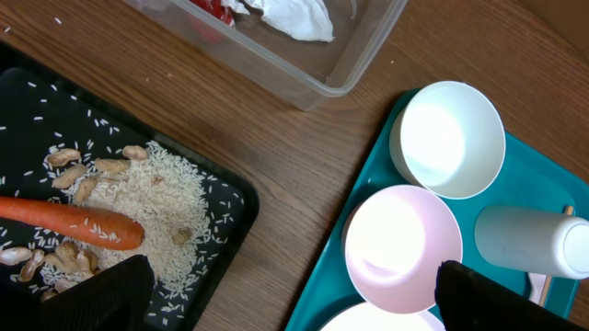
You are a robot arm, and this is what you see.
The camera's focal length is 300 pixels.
- I need the actual distance from the spot at pixel (155, 272) to the white bowl @ (448, 137), not the on-screen one. Reply in plain English.
- Approximately 0.342m.
- Please report the distance between the lens and the cup @ (534, 241). Reply in plain English.
- 0.285m.
- From the camera, how far is the pale pink-tinted bowl @ (402, 246)? Reply in plain English.
- Close to 0.324m.
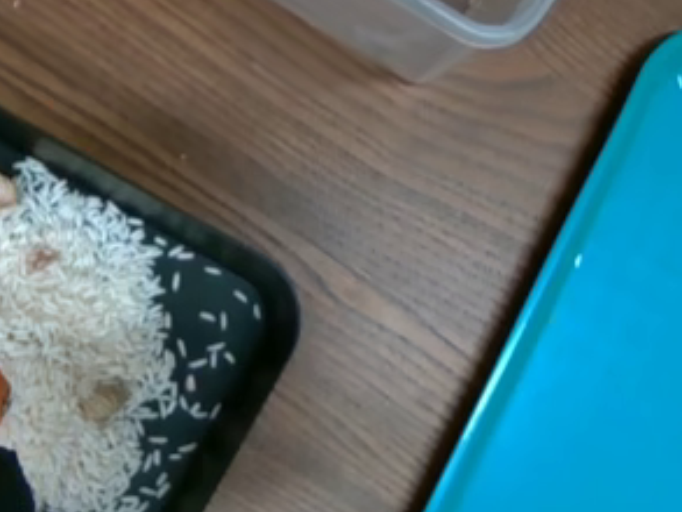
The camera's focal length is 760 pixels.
- I need the actual distance from the spot at pixel (648, 126) to the spot at pixel (406, 408), not the on-screen one. Reply in plain English.
- Approximately 0.165m.
- Please report the distance between the lens and the spot at pixel (278, 185). Reply in plain English.
- 0.309m.
- From the camera, how far is the spot at pixel (648, 126)? Reply in plain English.
- Close to 0.330m.
